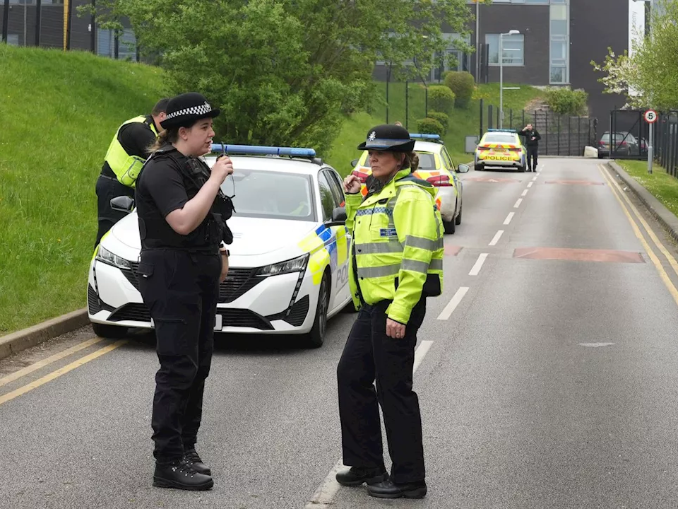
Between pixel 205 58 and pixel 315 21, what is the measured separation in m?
3.48

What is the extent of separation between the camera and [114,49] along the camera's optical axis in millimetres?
37196

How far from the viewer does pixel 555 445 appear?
23.7 ft

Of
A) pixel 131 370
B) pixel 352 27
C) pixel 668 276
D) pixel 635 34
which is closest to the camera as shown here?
pixel 131 370

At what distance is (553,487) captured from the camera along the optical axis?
6.33m

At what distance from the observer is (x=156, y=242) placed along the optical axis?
6.01 m

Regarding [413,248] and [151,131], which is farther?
[151,131]

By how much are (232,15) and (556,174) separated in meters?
22.7

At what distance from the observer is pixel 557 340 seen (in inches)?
443

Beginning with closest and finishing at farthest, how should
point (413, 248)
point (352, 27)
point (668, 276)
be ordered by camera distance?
point (413, 248), point (668, 276), point (352, 27)

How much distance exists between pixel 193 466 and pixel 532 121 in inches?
2870

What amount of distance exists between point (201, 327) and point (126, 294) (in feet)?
12.1

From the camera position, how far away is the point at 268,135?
2495cm

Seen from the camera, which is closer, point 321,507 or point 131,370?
point 321,507

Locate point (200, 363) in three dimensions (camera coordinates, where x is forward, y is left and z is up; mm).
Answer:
(6276, 721, -566)

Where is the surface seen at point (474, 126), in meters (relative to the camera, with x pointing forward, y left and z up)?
(70.80, -8.05, 7.54)

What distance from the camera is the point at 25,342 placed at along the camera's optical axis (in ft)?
32.8

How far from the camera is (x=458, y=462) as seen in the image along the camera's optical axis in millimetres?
6801

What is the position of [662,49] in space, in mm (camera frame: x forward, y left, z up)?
(30386, -8247, 5226)

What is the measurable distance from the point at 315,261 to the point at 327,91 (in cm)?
1534

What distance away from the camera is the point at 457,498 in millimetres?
6111

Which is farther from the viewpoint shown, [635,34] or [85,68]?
[635,34]

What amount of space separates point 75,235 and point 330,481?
10.0 metres
